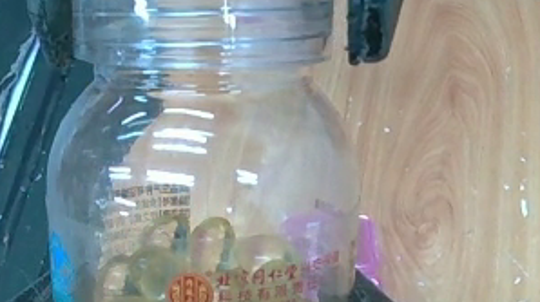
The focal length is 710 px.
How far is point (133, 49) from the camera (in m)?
0.094
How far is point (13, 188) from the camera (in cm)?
37.3
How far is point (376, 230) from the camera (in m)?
0.349
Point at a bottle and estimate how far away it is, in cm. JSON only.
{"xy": [202, 170], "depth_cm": 9.5}
